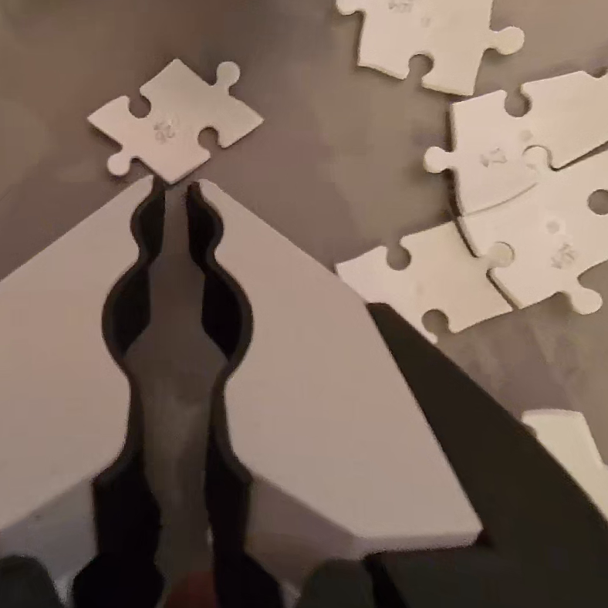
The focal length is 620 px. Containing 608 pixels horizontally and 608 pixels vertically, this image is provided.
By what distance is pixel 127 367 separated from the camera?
15.2cm

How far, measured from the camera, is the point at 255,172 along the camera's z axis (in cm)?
15.0

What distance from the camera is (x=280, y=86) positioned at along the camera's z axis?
5.81 inches

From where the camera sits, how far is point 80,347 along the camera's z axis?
8.2 cm

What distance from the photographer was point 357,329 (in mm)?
94

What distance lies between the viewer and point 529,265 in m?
0.148
